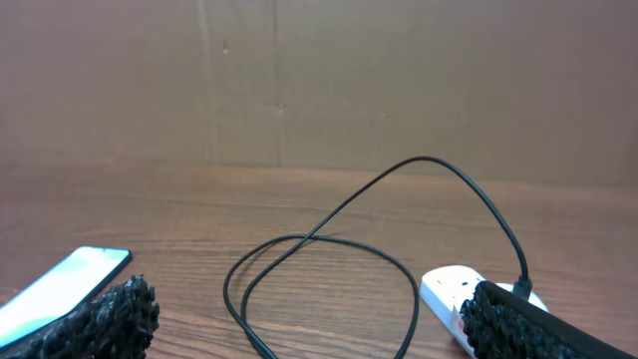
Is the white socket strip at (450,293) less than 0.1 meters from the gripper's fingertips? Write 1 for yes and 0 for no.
0

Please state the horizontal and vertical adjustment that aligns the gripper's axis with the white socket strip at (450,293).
0.127 meters right, 0.156 meters down

